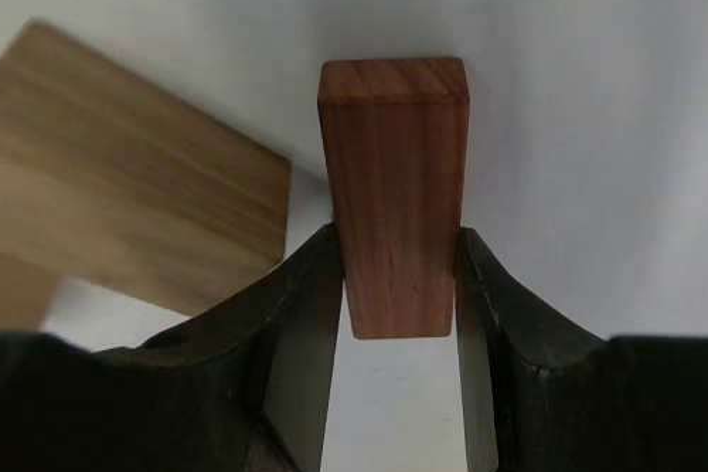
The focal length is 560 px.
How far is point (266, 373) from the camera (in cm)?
7.5
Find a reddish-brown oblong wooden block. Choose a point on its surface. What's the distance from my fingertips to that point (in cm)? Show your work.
Where the fingertips would meet: pixel (399, 239), depth ≈ 14.9 cm
Reddish-brown oblong wooden block: pixel (394, 115), depth ≈ 10.4 cm
Ahead = object depth - fingertip depth = 10.4 - 14.9 = -4.5 cm
Right of the fingertips ≈ 0.1 cm
Down from the fingertips ≈ -2.9 cm
Distance = √(ahead² + right² + down²) = √((-4.5)² + 0.1² + (-2.9)²) = 5.4 cm
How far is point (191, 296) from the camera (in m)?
0.118
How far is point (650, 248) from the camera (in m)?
0.176
